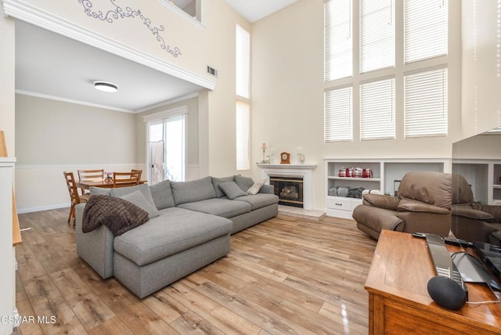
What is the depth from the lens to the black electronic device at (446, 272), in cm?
89.6
